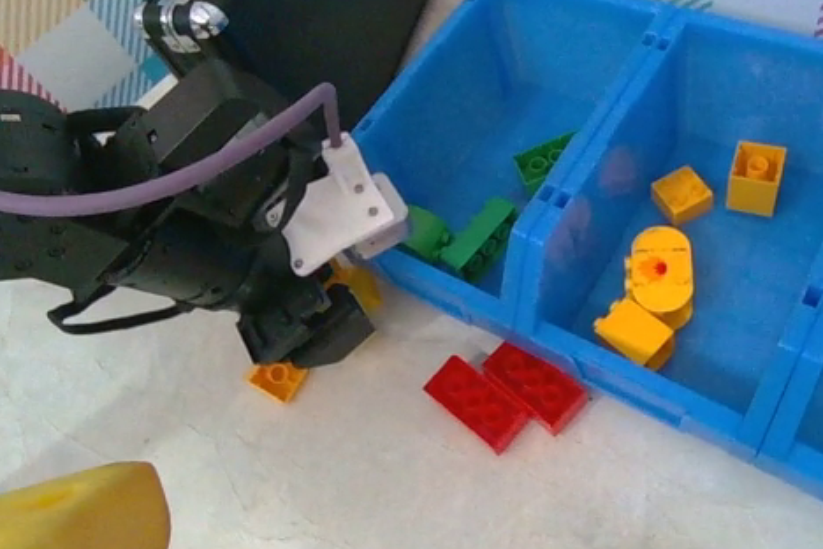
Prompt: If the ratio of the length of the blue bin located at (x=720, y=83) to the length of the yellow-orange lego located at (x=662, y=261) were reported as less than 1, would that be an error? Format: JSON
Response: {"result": "yes"}

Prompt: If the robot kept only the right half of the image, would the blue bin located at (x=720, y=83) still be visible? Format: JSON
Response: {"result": "yes"}

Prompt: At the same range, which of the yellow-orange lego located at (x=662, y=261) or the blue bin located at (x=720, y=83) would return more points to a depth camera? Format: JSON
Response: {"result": "the blue bin"}

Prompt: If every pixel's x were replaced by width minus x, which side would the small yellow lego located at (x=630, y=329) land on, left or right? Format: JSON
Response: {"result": "left"}

